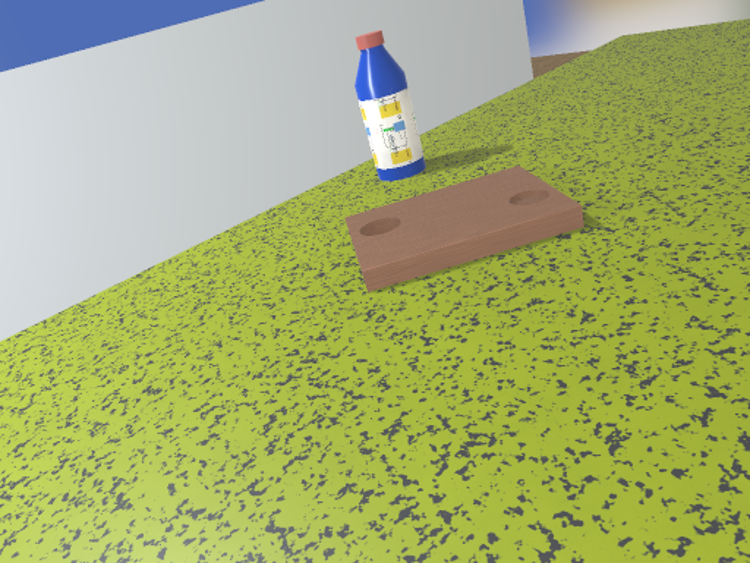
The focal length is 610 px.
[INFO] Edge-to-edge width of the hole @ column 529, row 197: 3.3 centimeters
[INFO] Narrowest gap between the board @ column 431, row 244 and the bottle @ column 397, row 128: 12.7 centimeters
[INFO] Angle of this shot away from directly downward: 65°
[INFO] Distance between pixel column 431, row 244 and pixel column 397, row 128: 25.3 centimeters
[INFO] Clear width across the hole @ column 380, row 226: 3.7 centimeters
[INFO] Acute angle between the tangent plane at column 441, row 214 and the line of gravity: 90°
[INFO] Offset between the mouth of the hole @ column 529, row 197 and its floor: 0.5 centimeters
